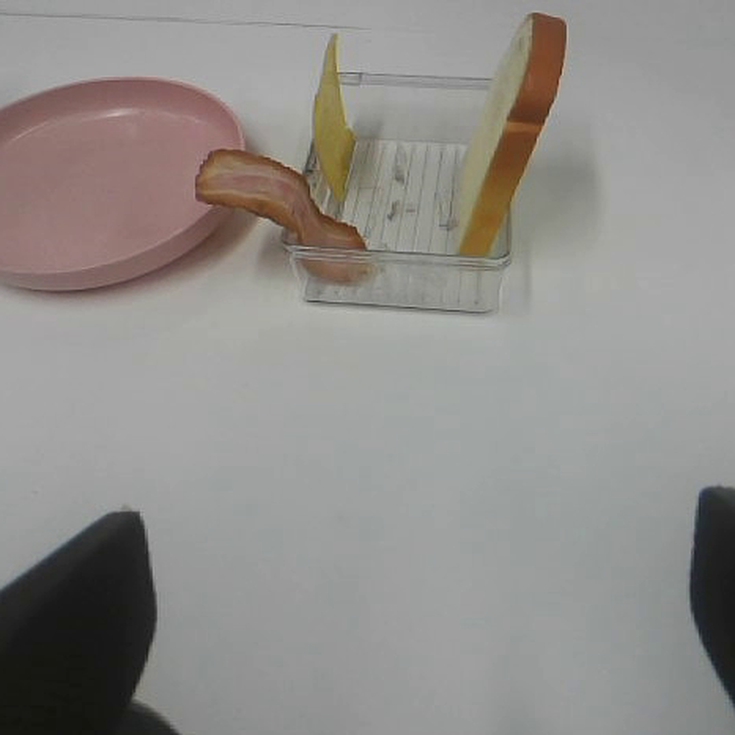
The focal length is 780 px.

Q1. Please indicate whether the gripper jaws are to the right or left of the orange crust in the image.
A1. left

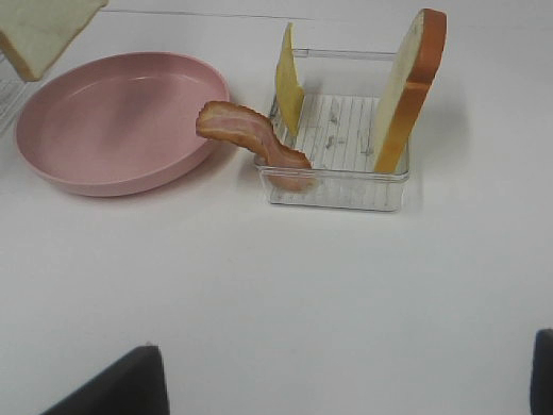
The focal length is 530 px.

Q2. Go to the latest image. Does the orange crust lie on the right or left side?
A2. right

